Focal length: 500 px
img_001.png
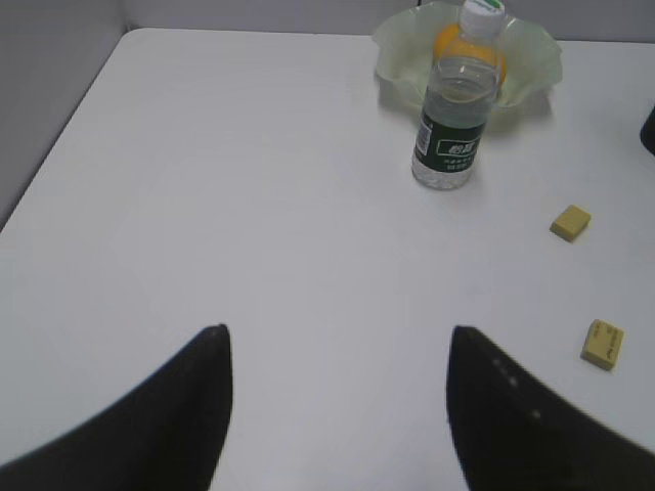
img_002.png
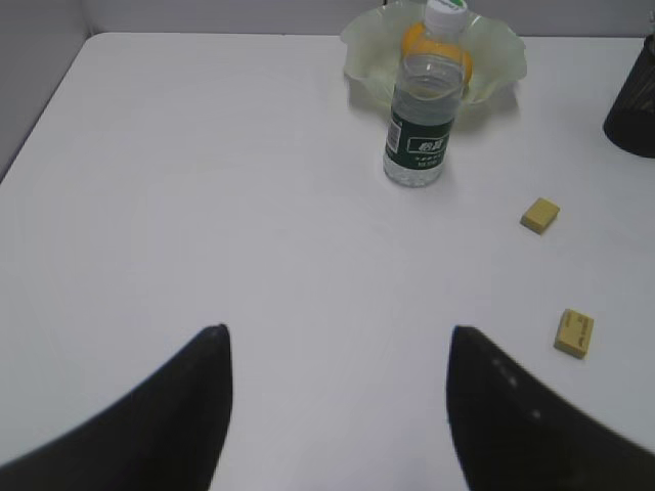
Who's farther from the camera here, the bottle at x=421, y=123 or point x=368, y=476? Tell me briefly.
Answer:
Farther: the bottle at x=421, y=123
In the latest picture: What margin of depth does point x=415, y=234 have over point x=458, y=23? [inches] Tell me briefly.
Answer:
The gap is 2.7 in.
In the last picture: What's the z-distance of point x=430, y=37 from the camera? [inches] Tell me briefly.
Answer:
It's about 16.0 in away.
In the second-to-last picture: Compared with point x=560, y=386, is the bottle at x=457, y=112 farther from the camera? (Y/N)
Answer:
Y
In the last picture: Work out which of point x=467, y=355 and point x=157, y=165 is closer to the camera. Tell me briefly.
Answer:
Point x=467, y=355, I think.
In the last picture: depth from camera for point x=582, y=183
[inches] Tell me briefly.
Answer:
Somewhere near 20.1 in.
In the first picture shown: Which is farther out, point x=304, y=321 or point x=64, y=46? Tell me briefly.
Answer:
point x=64, y=46
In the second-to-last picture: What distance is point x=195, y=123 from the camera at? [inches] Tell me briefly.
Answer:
22.2 in, roughly.
